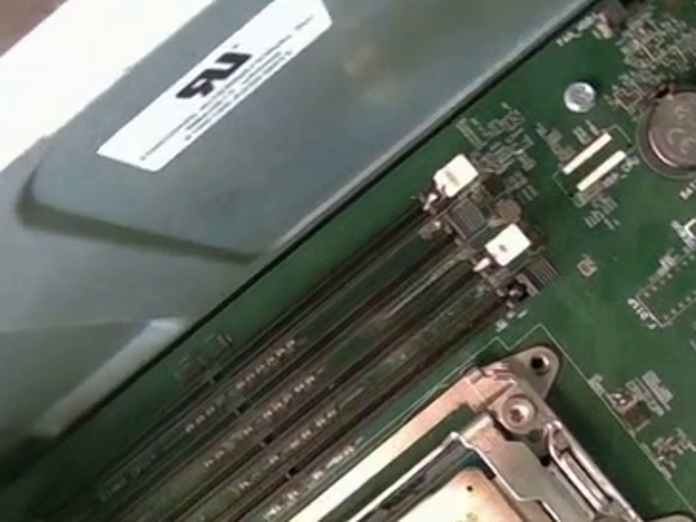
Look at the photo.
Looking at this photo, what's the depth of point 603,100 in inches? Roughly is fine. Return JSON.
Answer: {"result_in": 8}
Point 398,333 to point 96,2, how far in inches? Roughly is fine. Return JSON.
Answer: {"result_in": 6}
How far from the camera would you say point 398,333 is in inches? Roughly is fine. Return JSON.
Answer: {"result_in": 7}
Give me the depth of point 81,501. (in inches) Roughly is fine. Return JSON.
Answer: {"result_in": 8}
